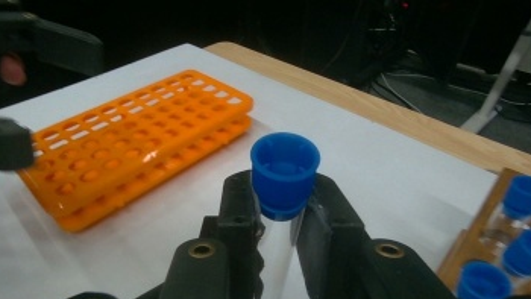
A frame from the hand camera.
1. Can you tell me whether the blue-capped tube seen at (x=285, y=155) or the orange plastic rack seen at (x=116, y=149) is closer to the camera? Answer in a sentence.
Checking the blue-capped tube seen at (x=285, y=155) against the orange plastic rack seen at (x=116, y=149), the one with less depth is the blue-capped tube.
